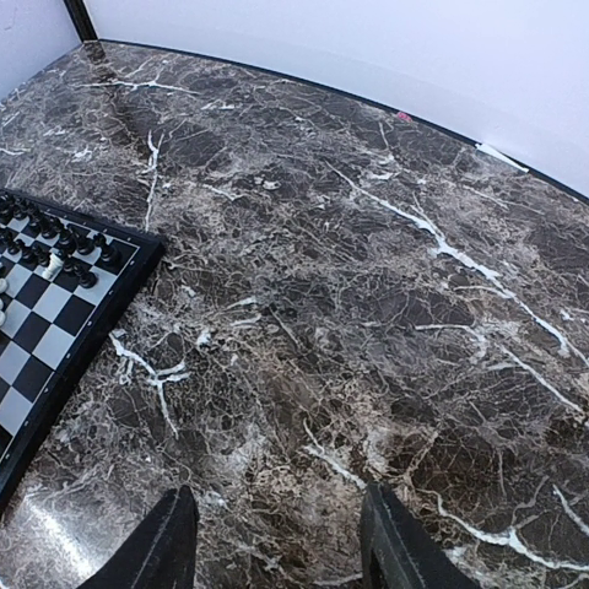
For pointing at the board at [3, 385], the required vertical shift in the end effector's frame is down.
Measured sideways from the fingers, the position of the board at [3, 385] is 23.0cm to the left.
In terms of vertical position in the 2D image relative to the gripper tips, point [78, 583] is further down.
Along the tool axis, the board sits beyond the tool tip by 17.1cm.
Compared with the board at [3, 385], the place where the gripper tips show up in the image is lower.
